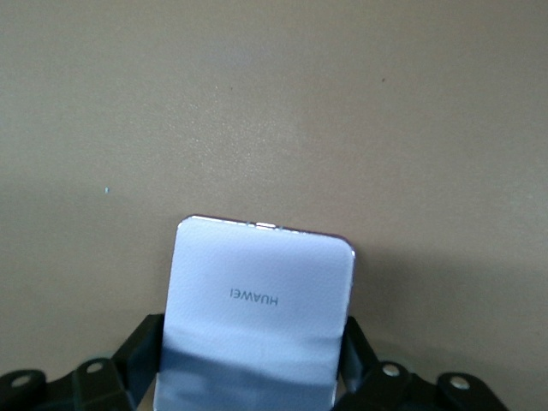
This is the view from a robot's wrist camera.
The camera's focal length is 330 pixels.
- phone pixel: (258, 300)
